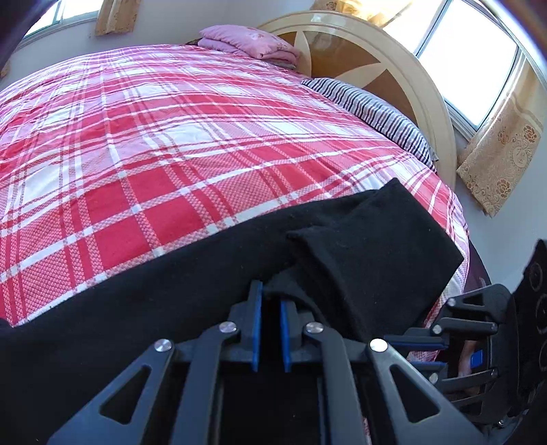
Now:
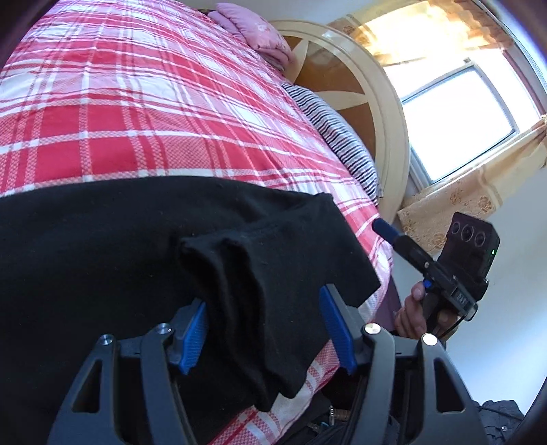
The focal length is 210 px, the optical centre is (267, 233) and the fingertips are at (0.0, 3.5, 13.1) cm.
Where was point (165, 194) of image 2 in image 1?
[242, 245]
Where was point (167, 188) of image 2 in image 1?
[241, 238]
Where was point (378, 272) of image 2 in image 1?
[458, 244]
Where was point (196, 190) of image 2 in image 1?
[270, 230]
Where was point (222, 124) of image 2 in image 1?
[267, 147]
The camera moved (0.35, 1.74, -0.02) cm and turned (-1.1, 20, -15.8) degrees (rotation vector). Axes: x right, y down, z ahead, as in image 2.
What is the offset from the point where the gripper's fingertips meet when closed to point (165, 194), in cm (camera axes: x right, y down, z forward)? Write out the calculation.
In image 1: (242, 245)
Lens distortion: too large to triangulate
Estimated depth ≈ 11.6 cm
Right of the camera ≈ -6.2 cm
Down from the camera ≈ -2.4 cm
Offset = (right, down, depth) − fingertips = (-6.2, -2.4, 11.6) − (0.0, 3.5, 13.1) = (-6.2, -5.9, -1.5) cm
Between the fingers? no
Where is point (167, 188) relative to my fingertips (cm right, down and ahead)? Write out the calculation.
In image 1: (241, 238)
Lens distortion: too large to triangulate
Estimated depth ≈ 11.8 cm
Right of the camera ≈ -6.2 cm
Down from the camera ≈ -2.8 cm
Offset = (right, down, depth) − fingertips = (-6.2, -2.8, 11.8) − (0.0, 3.5, 13.1) = (-6.2, -6.3, -1.3) cm
Between the fingers? no
